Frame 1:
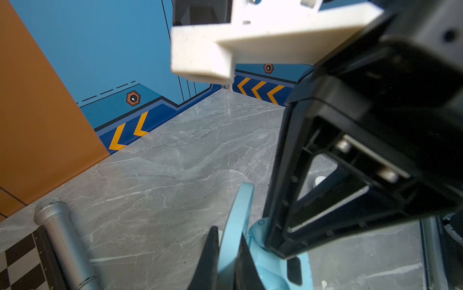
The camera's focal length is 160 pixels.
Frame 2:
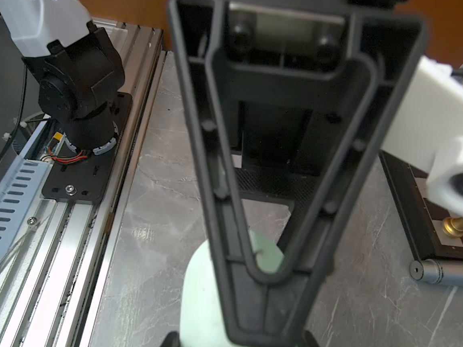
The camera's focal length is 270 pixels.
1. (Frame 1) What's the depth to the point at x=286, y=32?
roughly 2.6 inches
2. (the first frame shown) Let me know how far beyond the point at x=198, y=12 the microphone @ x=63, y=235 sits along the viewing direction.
roughly 8.6 inches
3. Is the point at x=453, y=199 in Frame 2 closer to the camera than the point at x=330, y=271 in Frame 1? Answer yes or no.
yes
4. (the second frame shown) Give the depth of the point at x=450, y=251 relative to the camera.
roughly 13.7 inches
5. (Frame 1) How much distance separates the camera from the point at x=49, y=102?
roughly 14.7 inches
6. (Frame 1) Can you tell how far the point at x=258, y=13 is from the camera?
roughly 3.0 inches
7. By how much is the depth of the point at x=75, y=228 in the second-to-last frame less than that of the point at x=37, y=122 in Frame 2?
2.8 inches
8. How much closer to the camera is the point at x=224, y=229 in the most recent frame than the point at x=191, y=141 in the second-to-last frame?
18.2 inches
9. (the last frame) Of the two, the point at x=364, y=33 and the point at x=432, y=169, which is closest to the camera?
the point at x=364, y=33
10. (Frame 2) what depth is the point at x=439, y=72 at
roughly 3.6 inches
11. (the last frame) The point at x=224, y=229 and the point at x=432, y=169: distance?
roughly 3.9 inches
